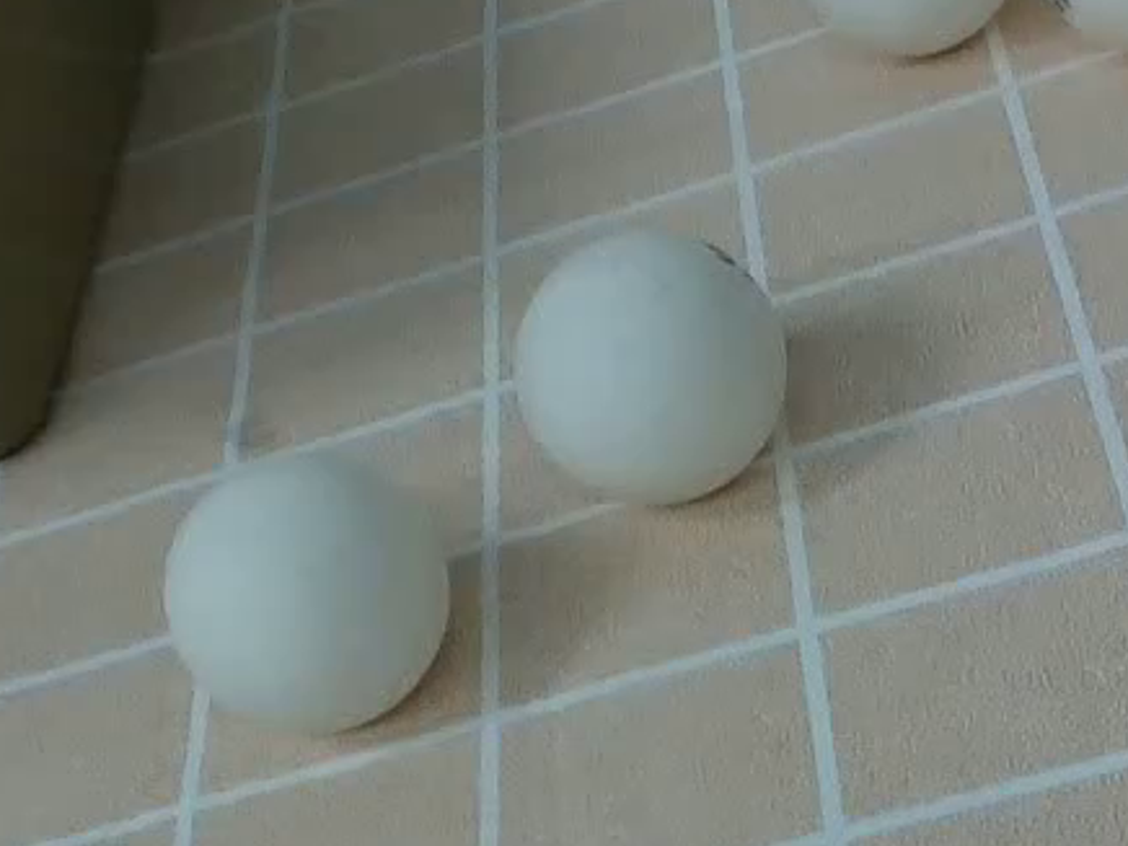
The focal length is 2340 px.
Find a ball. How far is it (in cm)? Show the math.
Position in the image: (650, 332)
Edge pixels: (528, 306), (773, 428)
Span in pixels = √((773 - 528)² + (428 - 306)²) = 274 px
Physical span ≈ 3.9 cm
Depth = focal length · physical span / span in pixels = 2340 · 3.9 / 274 = 33.3 cm
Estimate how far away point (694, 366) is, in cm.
33.0
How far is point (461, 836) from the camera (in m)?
0.322
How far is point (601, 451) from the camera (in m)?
0.336
